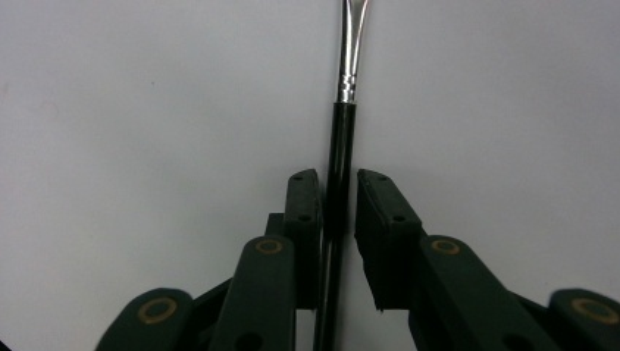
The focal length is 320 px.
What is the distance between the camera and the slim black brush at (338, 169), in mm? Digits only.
99
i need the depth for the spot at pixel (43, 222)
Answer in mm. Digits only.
115
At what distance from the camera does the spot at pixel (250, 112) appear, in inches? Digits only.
4.3
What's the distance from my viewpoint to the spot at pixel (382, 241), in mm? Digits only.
72
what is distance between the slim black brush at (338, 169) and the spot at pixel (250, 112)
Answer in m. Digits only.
0.037
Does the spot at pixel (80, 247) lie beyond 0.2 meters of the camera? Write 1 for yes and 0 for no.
0
